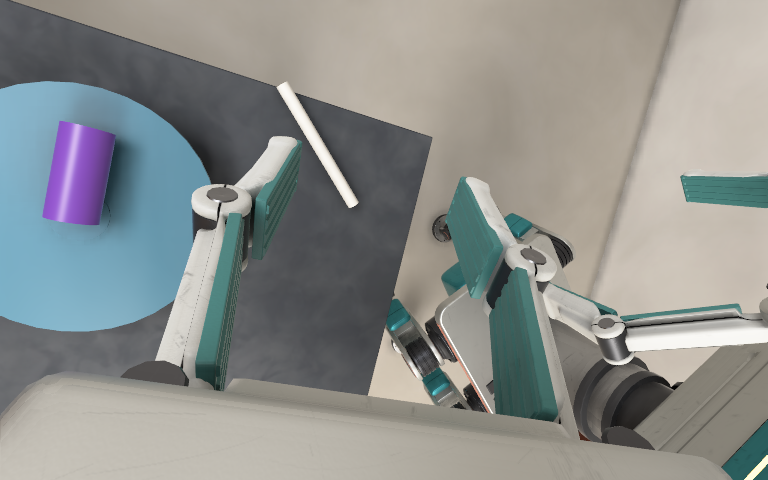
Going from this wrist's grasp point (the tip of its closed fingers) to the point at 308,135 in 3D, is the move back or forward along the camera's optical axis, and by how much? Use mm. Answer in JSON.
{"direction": "forward", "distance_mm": 265}

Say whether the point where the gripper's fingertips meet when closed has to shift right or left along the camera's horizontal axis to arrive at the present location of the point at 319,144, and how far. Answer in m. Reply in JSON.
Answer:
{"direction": "left", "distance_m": 0.068}

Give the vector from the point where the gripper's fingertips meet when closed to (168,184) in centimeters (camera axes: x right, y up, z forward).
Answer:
(-18.8, 3.2, 18.5)

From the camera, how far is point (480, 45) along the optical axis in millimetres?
1314

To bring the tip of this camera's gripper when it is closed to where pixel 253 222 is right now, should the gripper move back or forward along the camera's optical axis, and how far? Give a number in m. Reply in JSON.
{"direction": "back", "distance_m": 0.033}

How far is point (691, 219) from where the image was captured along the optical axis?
1402 millimetres

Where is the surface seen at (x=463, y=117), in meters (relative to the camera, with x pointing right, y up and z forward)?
(0.265, 0.408, 1.341)

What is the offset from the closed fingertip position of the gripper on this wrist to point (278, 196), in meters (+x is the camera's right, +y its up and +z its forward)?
(-0.035, -0.002, -0.027)

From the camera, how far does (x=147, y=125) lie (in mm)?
343

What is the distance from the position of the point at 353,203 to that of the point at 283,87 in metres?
0.14

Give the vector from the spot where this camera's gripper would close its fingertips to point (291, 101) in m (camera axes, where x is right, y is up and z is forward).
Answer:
(-0.094, 0.128, 0.250)

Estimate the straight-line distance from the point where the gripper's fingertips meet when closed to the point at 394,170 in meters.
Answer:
0.33

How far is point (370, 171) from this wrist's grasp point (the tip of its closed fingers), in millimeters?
316

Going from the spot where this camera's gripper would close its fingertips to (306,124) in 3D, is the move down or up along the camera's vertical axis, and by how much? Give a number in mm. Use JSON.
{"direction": "up", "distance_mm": 106}

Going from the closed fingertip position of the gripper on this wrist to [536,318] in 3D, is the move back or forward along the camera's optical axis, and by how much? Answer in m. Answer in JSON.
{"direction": "back", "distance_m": 0.064}

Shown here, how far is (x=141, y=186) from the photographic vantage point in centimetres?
34.8

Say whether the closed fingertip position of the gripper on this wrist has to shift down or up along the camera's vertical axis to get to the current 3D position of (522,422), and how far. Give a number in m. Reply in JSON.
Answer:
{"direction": "down", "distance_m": 0.046}

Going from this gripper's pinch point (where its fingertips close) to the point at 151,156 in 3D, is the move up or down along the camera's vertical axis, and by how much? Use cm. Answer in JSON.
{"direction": "up", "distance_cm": 5.5}
